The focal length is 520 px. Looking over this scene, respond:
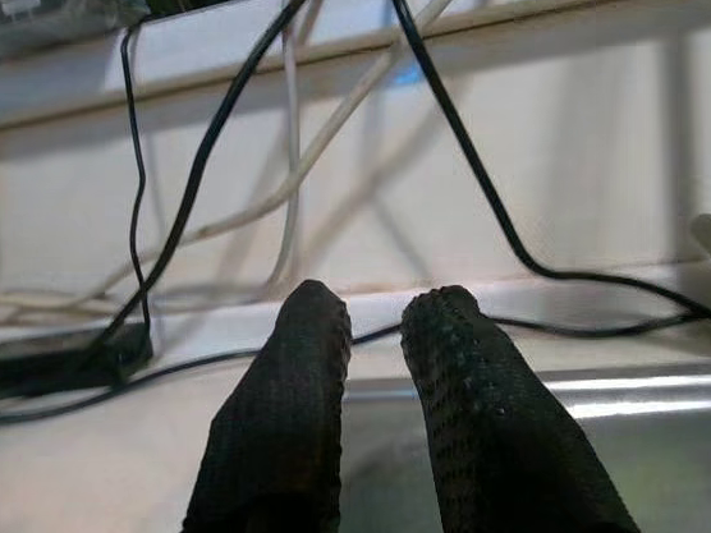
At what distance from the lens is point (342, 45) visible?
30.6 centimetres

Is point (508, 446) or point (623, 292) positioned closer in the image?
point (508, 446)

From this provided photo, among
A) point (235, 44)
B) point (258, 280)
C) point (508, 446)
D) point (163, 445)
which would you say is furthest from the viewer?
point (258, 280)

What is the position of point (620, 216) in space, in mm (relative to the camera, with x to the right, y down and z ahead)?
(166, -31, 321)

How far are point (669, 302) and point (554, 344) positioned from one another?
7.2cm

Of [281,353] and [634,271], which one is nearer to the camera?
[281,353]

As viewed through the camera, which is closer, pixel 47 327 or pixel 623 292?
pixel 623 292

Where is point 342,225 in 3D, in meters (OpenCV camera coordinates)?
(-0.009, -0.029, 0.363)

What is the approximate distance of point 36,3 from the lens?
0.985ft

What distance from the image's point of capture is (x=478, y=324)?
84 millimetres

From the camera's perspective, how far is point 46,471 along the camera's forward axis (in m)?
0.27

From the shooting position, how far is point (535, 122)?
0.32m

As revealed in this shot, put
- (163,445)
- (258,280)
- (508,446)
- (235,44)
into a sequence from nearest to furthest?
(508,446), (163,445), (235,44), (258,280)

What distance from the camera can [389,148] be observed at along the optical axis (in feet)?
1.12

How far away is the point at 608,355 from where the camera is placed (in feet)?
0.96

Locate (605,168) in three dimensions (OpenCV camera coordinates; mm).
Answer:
(154, -60, 316)

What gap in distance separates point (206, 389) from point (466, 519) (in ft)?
0.96

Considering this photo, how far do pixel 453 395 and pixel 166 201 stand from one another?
1.154ft

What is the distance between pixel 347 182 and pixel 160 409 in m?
0.19

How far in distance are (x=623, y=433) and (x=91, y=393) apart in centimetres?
33.1

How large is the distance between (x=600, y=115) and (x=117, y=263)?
1.178ft

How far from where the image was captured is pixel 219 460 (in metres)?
0.06

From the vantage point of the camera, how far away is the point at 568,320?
0.33 metres
